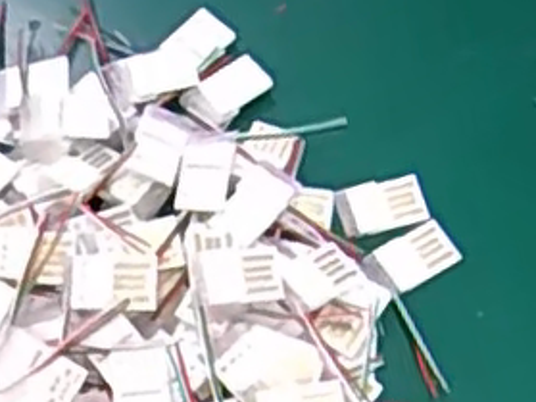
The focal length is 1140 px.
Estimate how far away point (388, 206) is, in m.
0.258
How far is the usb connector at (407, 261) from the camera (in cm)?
25.6
